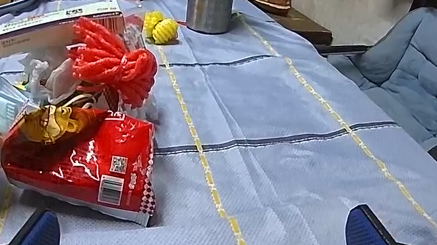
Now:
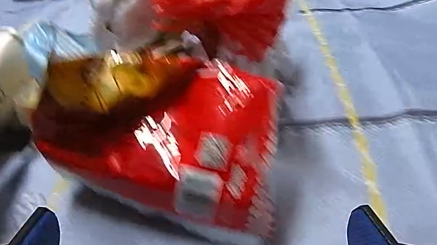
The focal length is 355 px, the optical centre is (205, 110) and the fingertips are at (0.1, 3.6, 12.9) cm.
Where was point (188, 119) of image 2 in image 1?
[102, 147]
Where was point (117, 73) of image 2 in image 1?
[57, 119]
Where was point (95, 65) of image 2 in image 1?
[46, 114]
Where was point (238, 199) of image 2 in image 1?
[135, 192]
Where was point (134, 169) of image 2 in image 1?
[73, 177]
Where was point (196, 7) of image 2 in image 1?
[104, 76]
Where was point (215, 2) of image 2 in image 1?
[115, 72]
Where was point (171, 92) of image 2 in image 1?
[90, 130]
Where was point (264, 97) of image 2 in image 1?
[146, 133]
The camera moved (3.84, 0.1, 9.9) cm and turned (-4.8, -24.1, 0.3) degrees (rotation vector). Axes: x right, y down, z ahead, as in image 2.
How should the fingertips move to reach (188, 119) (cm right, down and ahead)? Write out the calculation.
In image 1: (102, 147)
Lens distortion: too large to triangulate
Depth ≈ 13.7 cm
Right of the camera = (x - centre x) · depth / focal length = (188 - 205) · 13.7 / 355 = -0.7 cm
Down from the camera = (y - centre y) · depth / focal length = (119 - 110) · 13.7 / 355 = 0.3 cm
Offset = (right, down, depth) - fingertips = (-0.7, 0.3, 13.7) - (0.1, 3.6, 12.9) = (-0.8, -3.3, 0.8) cm
If I closed now, would that point be between the fingertips? no
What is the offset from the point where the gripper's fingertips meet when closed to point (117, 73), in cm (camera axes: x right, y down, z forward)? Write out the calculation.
In image 1: (57, 119)
Lens distortion: too large to triangulate
Depth ≈ 14.0 cm
Right of the camera = (x - centre x) · depth / focal length = (117 - 205) · 14.0 / 355 = -3.5 cm
Down from the camera = (y - centre y) · depth / focal length = (73 - 110) · 14.0 / 355 = -1.5 cm
Offset = (right, down, depth) - fingertips = (-3.5, -1.5, 14.0) - (0.1, 3.6, 12.9) = (-3.6, -5.1, 1.1) cm
If I closed now, would that point be between the fingertips? no
